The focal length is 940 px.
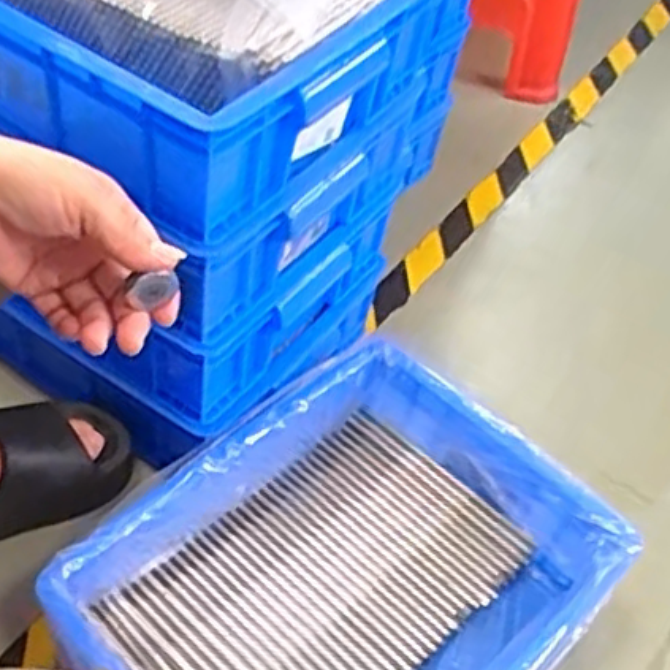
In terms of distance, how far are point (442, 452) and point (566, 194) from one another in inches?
18.87

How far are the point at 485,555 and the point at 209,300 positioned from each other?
34.5cm

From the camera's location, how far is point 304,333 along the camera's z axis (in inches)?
35.27

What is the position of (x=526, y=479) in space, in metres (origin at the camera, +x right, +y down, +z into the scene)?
(0.166, 0.126, 0.825)

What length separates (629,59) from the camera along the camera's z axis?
1.512 meters

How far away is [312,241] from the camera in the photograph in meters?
0.819

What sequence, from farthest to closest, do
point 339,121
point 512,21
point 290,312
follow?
point 512,21 → point 290,312 → point 339,121

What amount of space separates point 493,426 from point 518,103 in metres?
0.710

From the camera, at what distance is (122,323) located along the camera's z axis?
49.6 centimetres

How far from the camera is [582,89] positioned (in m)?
1.488

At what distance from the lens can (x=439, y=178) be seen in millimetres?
1281

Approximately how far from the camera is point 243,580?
0.797 metres

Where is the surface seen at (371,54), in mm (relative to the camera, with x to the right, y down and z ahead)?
(26, -206, 716)

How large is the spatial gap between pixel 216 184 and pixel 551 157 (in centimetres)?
83.3

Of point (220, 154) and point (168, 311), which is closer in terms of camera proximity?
point (168, 311)

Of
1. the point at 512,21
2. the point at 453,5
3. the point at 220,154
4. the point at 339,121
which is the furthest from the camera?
the point at 512,21

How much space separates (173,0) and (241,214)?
0.653ft

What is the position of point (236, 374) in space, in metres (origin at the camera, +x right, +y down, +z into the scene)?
(-0.085, 0.035, 0.806)

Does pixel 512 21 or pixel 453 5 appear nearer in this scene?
pixel 453 5

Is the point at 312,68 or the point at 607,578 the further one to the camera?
the point at 607,578

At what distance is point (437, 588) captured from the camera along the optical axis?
0.820 meters

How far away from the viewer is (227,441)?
796mm

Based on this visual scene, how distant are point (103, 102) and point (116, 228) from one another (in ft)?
0.630
